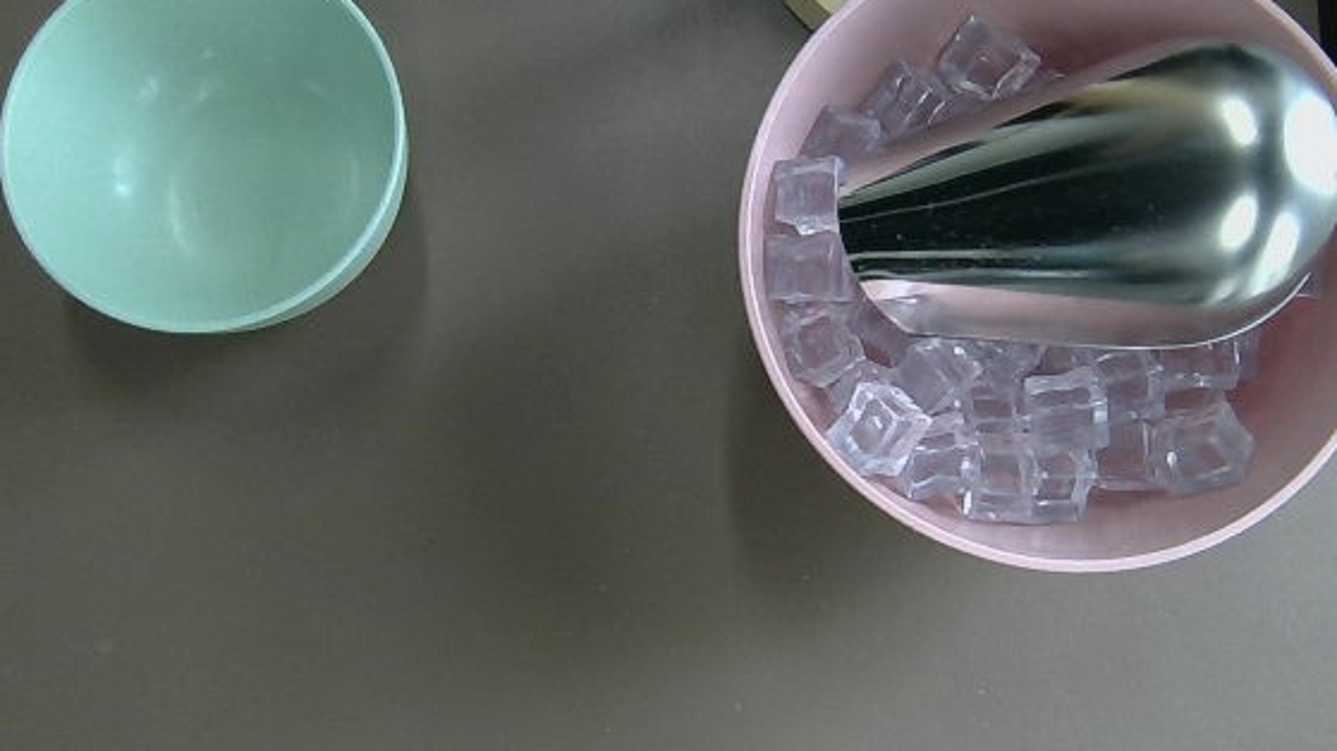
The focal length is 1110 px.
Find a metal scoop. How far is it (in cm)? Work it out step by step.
Position in the image: (1151, 204)
Edge pixels: (1138, 55), (1225, 333)
Span in pixels = sqrt((1225 - 1138)**2 + (333 - 55)**2) = 291 px
True span ~ 8.7 cm
Depth = focal length * true span / span in pixels = 1110 * 8.7 / 291 = 33.2 cm
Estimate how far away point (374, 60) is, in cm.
37.6
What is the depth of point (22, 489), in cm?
40.9
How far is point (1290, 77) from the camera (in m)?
0.316
